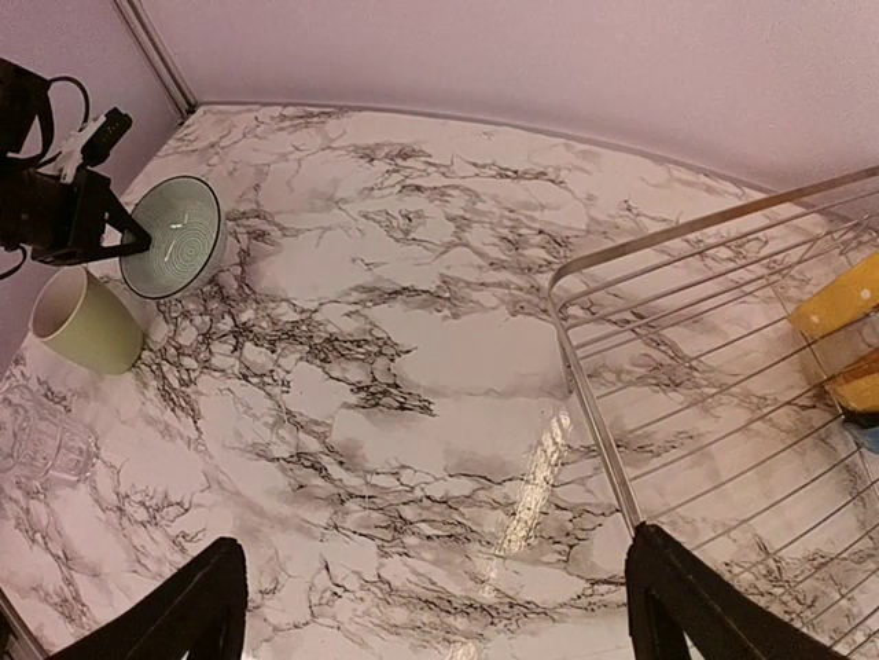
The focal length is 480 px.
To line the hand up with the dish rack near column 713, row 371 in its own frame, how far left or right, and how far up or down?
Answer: Right by 21.9 cm, down by 8.2 cm
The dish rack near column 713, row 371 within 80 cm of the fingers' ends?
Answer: Yes
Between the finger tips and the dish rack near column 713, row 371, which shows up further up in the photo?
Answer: The dish rack near column 713, row 371
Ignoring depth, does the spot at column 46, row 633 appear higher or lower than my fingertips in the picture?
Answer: Lower
